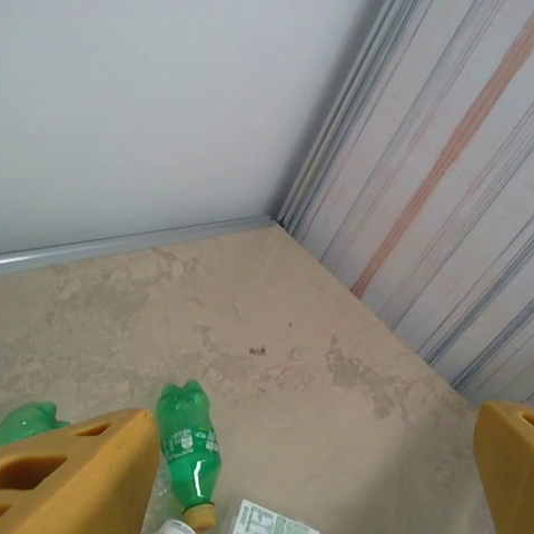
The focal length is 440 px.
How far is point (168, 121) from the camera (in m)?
0.738
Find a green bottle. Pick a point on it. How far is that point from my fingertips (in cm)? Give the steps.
Where the fingertips would meet: at (311, 422), depth ≈ 9.4 cm
Green bottle: at (190, 439), depth ≈ 46.1 cm
Ahead = object depth − fingertip depth = 46.1 − 9.4 = 36.7 cm
Right of the fingertips ≈ -12.6 cm
Down from the fingertips ≈ 15.3 cm
Total distance = √(ahead² + right² + down²) = √(36.7² + (-12.6)² + 15.3²) = 41.7 cm
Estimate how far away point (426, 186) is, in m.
0.876
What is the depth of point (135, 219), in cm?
83.2
